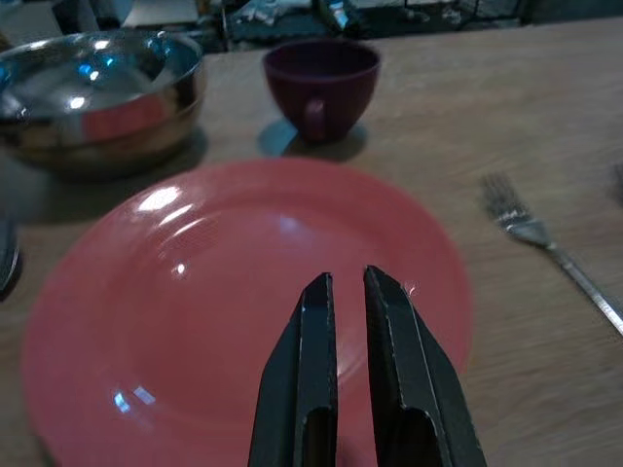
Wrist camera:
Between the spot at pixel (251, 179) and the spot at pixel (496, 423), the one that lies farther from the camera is the spot at pixel (251, 179).
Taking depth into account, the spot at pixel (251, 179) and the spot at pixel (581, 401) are 22.0 cm apart.
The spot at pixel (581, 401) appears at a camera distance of 17.5 cm.
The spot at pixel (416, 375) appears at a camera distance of 7.0 cm.
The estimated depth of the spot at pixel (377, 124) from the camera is 38.0 cm.
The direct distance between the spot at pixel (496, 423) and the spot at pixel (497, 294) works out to 7.2 cm.
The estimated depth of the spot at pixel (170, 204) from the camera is 25.7 cm.
